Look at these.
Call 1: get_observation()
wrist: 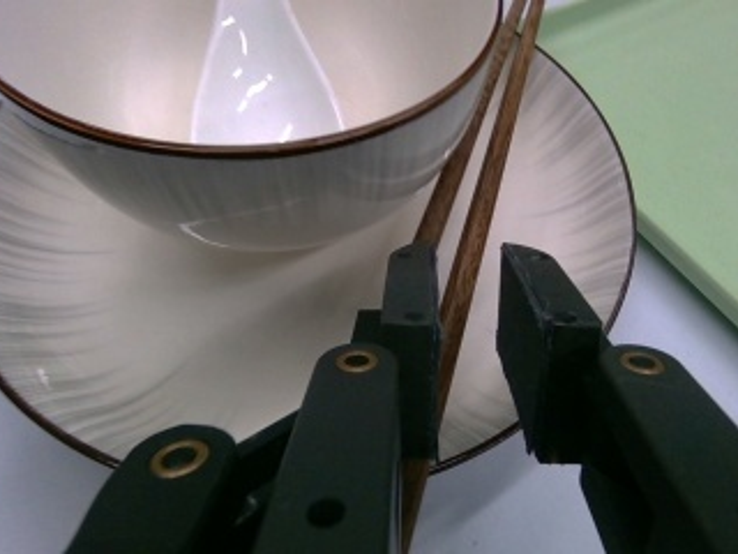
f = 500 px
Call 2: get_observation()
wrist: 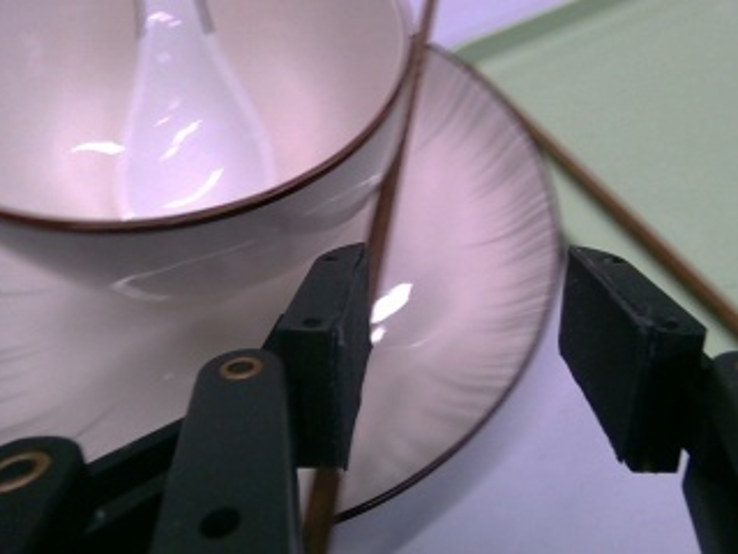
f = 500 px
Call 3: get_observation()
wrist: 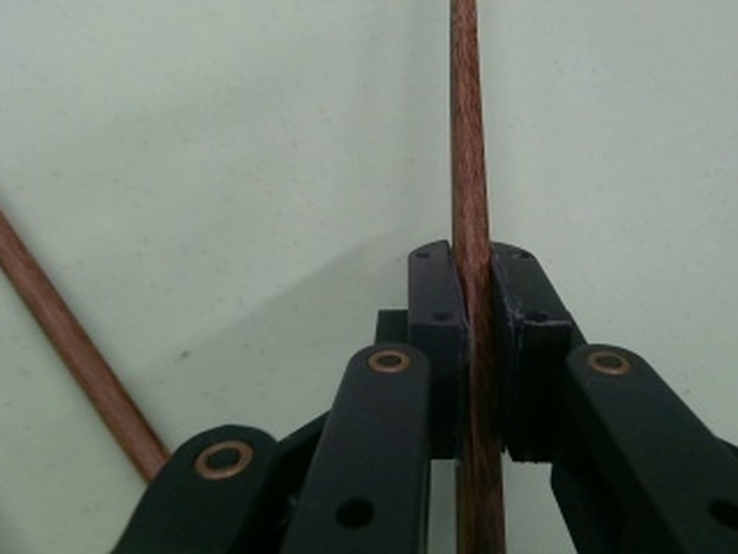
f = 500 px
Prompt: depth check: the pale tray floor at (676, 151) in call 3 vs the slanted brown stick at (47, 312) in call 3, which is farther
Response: The pale tray floor.

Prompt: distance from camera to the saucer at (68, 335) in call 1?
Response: 13.3 cm.

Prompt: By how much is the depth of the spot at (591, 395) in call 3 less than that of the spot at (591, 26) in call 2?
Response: 17.0 cm.

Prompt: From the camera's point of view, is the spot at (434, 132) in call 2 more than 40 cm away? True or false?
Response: False.

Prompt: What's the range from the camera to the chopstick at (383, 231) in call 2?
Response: 17.5 cm.

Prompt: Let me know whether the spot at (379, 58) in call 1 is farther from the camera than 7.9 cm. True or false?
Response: True.

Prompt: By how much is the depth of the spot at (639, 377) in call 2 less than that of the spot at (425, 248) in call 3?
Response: 2.8 cm.

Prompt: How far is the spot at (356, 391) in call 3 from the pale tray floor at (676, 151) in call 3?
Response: 13.8 cm.

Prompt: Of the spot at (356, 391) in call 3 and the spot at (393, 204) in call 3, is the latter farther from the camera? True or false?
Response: True.

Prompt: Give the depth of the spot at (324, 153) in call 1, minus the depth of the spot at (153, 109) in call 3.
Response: -3.6 cm.

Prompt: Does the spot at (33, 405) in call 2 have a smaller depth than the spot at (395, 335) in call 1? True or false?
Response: False.

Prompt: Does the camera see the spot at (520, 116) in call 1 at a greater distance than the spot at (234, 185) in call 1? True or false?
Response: True.

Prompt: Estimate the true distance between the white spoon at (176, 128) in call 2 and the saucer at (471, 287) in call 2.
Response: 10.0 cm.

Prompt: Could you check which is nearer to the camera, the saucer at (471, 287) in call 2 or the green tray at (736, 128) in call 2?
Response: The saucer.

